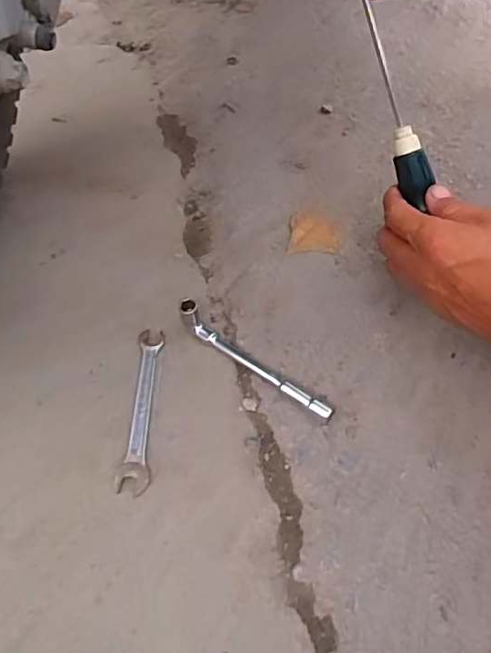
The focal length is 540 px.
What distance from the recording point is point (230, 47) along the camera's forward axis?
622 mm

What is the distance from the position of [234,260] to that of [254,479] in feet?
0.58

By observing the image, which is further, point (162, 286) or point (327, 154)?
point (327, 154)

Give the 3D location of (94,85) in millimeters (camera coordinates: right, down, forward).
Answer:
(-170, -273, 592)

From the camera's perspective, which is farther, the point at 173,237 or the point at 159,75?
the point at 159,75

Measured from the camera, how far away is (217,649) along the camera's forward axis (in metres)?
0.33

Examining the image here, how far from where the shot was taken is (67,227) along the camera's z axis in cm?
47.7

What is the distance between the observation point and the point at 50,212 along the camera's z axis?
48.3 centimetres

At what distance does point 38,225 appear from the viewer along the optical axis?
1.562 ft

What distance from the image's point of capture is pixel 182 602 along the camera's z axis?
339 mm

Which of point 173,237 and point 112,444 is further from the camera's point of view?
point 173,237

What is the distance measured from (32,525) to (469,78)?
2.053ft

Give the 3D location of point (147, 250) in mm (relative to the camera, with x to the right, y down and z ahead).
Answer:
(-85, -68, 471)

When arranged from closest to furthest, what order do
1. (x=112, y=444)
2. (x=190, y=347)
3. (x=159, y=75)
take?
(x=112, y=444), (x=190, y=347), (x=159, y=75)

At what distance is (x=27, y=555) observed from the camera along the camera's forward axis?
1.149 feet

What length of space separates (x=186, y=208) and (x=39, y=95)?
23.1cm

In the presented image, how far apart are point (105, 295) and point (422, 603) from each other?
0.31m

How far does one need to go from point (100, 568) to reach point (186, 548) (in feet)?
0.17

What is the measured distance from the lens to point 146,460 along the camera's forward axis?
14.77 inches

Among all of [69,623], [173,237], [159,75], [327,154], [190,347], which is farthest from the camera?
[159,75]

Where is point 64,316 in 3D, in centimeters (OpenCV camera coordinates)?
(-14.2, -1.0, 43.5)

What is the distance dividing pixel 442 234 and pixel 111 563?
0.29m

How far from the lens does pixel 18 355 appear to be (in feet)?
1.36
